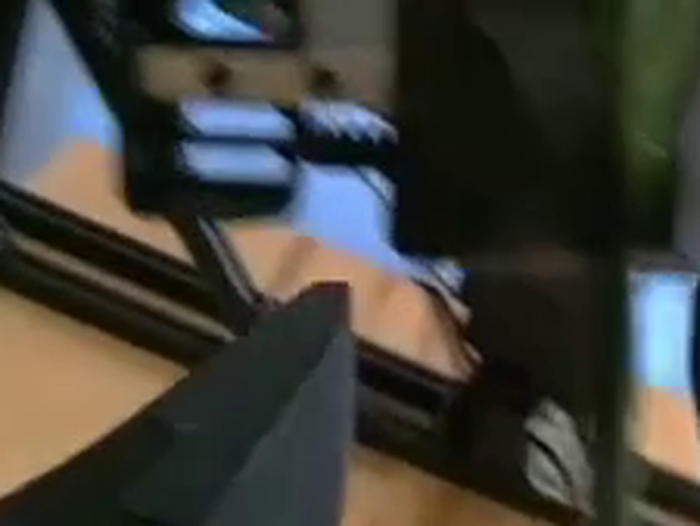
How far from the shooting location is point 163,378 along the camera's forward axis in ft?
2.091

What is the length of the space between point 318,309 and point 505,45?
67 millimetres

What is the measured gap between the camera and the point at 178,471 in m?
0.069

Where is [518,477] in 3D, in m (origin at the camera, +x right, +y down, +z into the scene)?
(0.106, 0.132, 0.643)

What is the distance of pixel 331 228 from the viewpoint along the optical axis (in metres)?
0.806

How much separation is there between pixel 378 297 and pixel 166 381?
18.5cm

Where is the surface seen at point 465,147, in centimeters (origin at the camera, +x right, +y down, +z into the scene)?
(1.8, -1.8, 15.6)

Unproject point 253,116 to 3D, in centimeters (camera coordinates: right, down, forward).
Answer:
(-1.8, -2.8, 19.3)

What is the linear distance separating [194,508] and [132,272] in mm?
628

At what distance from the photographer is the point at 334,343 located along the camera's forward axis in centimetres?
9.2

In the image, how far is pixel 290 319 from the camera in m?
0.097

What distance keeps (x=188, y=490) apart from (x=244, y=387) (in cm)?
1.6

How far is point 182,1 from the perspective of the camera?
18.8cm

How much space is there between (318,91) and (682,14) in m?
0.064

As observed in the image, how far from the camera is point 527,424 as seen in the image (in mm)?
633

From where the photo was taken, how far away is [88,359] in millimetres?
629

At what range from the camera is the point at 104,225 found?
0.703 m
